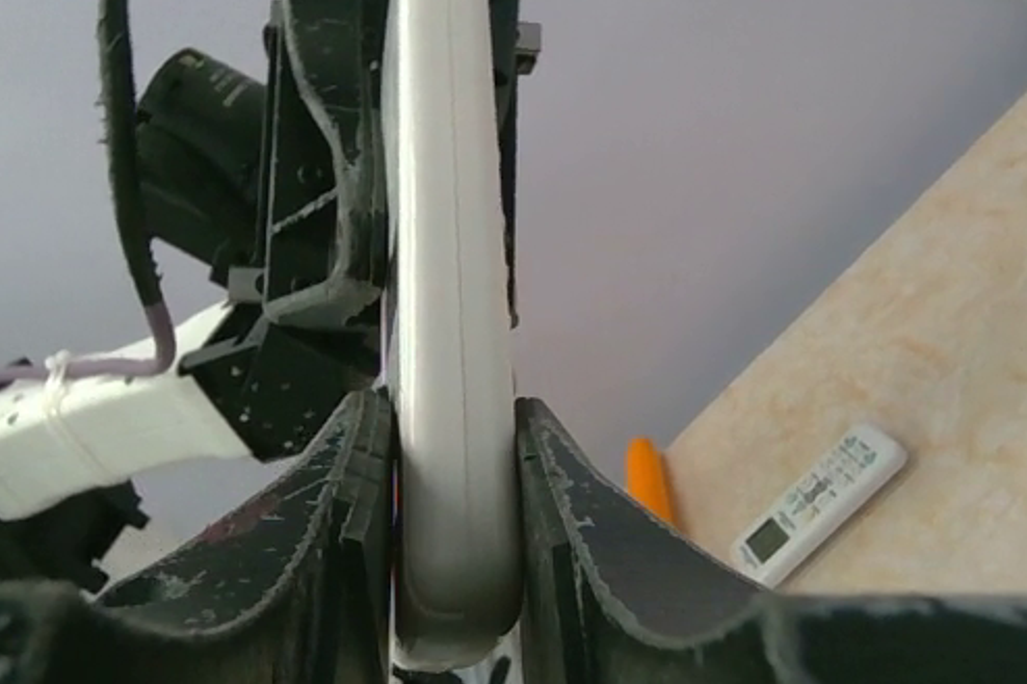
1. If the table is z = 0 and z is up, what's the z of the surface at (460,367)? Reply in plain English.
It's 37.9cm up.
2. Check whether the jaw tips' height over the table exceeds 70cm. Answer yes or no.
No
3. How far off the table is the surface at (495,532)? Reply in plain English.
Its height is 36.5cm.
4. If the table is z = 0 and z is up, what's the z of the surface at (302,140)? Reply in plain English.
Its height is 41.6cm.
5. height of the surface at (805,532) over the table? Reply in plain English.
Its height is 2.0cm.
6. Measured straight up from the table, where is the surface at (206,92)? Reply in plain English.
It's 45.1cm up.
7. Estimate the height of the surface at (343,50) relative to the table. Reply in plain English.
It's 42.3cm up.
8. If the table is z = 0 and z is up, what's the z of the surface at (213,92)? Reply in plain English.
Its height is 45.0cm.
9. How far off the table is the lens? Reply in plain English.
The camera is at 41.7cm.
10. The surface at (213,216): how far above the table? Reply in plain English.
It's 42.0cm up.
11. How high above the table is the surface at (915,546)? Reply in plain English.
Its height is 0.0cm.
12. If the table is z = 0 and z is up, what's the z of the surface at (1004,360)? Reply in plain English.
It's 0.0cm up.
